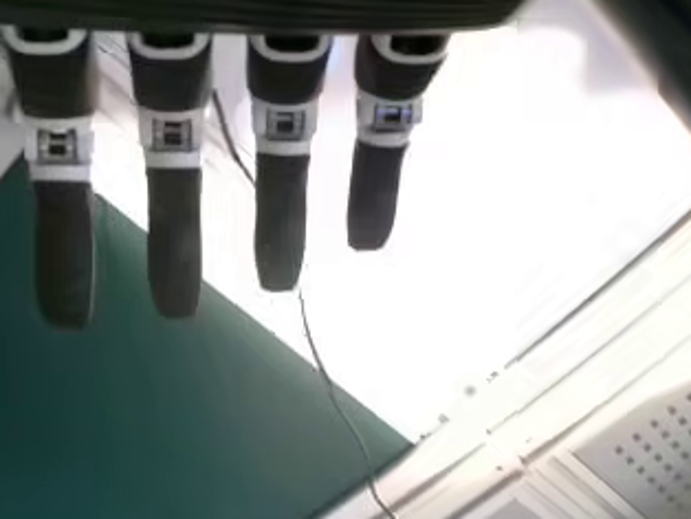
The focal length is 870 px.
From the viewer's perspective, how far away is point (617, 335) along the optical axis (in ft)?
2.241

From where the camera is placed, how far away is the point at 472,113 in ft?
1.938

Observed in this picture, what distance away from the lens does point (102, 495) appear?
731 millimetres

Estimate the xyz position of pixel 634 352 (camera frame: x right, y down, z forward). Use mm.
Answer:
(239, 79, 690)

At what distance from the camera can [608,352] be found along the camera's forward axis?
68.7 cm

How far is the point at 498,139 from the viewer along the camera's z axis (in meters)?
0.602

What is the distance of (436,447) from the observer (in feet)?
2.377

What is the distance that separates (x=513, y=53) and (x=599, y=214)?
14.6 cm

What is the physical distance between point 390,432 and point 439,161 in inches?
9.65

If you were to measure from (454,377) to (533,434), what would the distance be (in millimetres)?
94

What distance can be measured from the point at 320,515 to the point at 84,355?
0.261 meters

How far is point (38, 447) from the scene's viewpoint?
70.0 cm

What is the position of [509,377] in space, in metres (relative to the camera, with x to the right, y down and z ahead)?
(0.135, 0.097, 0.697)

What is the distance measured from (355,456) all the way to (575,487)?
0.208 m

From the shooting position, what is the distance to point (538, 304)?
67.2 cm

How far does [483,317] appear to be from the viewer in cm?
67.3

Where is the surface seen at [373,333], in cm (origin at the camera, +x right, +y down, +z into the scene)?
(2.2, 5.8, 67.1)

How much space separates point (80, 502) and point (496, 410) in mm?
375
